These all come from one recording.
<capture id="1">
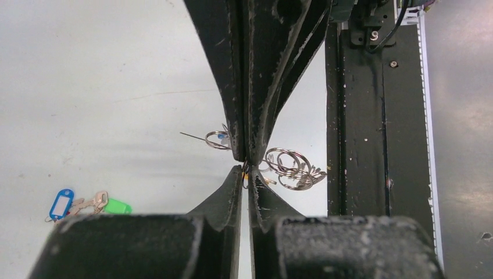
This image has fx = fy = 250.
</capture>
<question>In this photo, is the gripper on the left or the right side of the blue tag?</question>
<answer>Right.</answer>
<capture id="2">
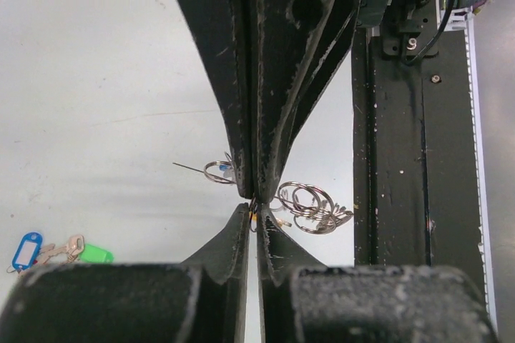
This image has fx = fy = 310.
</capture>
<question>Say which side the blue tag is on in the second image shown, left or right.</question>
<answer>Left.</answer>
